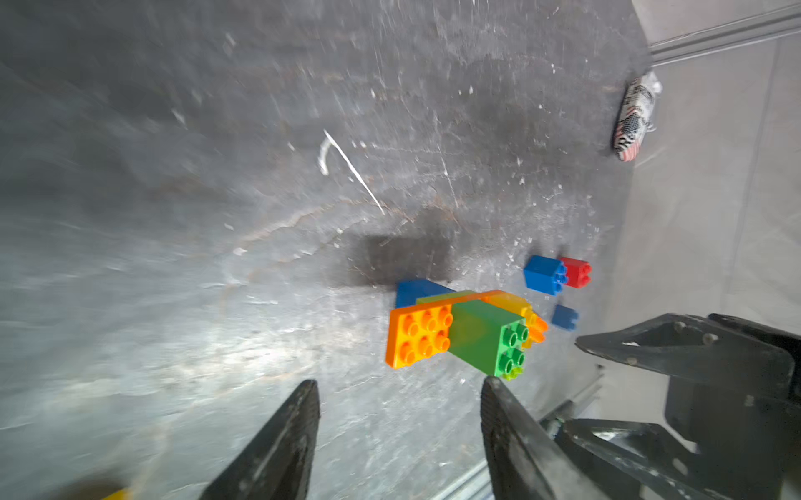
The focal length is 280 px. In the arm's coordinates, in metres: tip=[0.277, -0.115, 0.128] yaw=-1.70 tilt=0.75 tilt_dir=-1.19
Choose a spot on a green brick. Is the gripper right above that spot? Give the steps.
Green brick: at (488, 336)
Going straight down, the gripper lands at: (290, 304)
Error right in the image ≈ 0.088 m
Error up in the image ≈ -0.014 m
Image right, in the arm's axes = (cos(yaw), sin(yaw)) = (cos(-1.70), sin(-1.70)) = (-0.129, -0.992)
Image up, in the arm's axes = (-sin(yaw), cos(yaw)) = (0.992, -0.129)
Move = error right * image right + error up * image up = 0.088 * (-0.129, -0.992) + (-0.014) * (0.992, -0.129) = (-0.025, -0.085) m
Target = tip + move = (0.277, -0.115) + (-0.025, -0.085) = (0.252, -0.200) m
Length of the move = sqrt((-0.025)^2 + (-0.085)^2) = 0.089 m
Lined up (within 0.02 m)? 0.089 >= 0.02, so no
